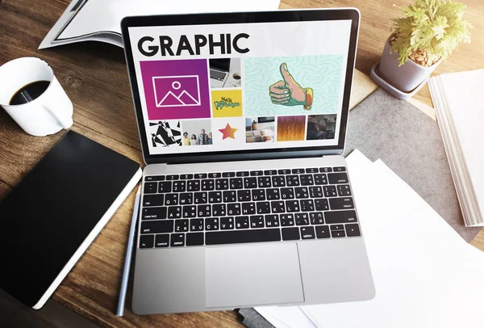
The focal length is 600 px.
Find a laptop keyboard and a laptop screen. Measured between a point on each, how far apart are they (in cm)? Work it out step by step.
Laptop keyboard: at (246, 207), depth ~ 75.3 cm
Laptop screen: at (240, 84), depth ~ 75.6 cm
Gap in the image plane ~ 15.6 cm
Depth gap = 75.6 - 75.3 = 0.3 cm
Total distance = sqrt(gap in the image plane**2 + depth gap**2) = sqrt(15.6**2 + 0.3**2) = 15.6 cm
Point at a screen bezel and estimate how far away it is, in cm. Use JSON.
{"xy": [237, 21], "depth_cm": 71.7}
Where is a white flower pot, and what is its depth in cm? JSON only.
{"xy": [402, 72], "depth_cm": 83.9}
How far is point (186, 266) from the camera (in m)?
0.718
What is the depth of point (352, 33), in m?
0.732
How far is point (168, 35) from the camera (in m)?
0.721
